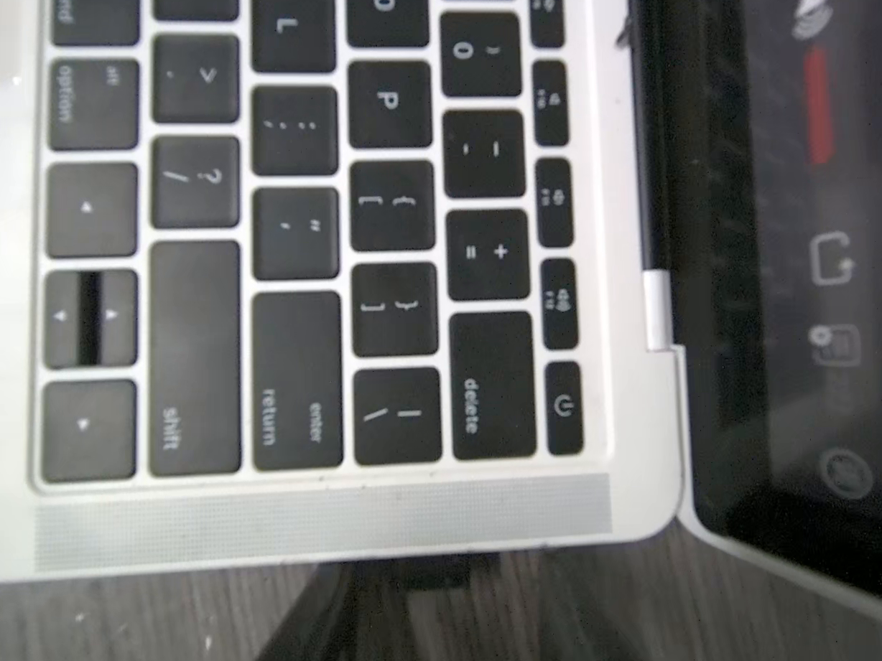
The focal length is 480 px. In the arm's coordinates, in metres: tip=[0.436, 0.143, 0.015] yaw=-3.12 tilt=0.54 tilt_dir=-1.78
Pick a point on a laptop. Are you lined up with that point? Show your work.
Laptop: at (349, 212)
Spot straight below the gripper: (458, 573)
Error right in the image ≈ -0.022 m
Error up in the image ≈ 0.064 m
Image right, in the arm's axes = (cos(yaw), sin(yaw)) = (cos(-3.12), sin(-3.12)) = (-1.000, -0.022)
Image up, in the arm's axes = (-sin(yaw), cos(yaw)) = (0.022, -1.000)
Move = error right × image right + error up × image up = -0.022 × (-1.000, -0.022) + 0.064 × (0.022, -1.000) = (0.023, -0.064) m
Target = tip + move = (0.436, 0.143) + (0.023, -0.064) = (0.459, 0.079) m
Length of the move = √(0.023² + (-0.064)²) = 0.068 m
Lined up (within 0.02 m)? 0.068 ≥ 0.02, so no
